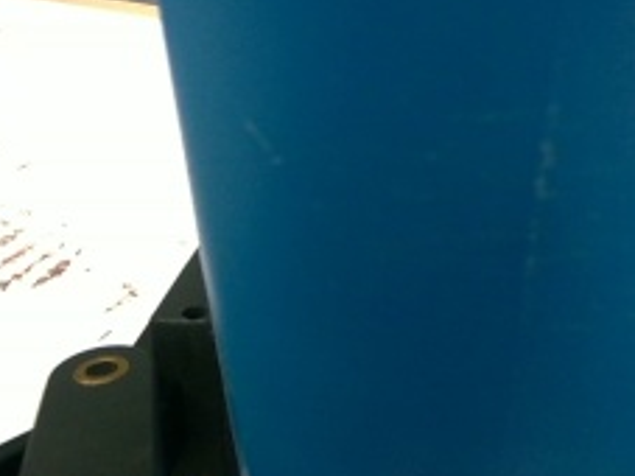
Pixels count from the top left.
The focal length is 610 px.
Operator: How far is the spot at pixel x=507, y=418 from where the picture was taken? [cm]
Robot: About 5.3 centimetres
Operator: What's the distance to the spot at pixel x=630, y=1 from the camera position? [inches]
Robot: About 1.4 inches
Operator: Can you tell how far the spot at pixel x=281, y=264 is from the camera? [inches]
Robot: About 1.9 inches
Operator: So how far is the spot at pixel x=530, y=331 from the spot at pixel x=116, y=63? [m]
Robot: About 0.422 metres
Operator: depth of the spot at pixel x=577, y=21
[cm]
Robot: About 3.5 centimetres
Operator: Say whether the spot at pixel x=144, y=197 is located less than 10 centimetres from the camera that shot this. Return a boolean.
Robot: False
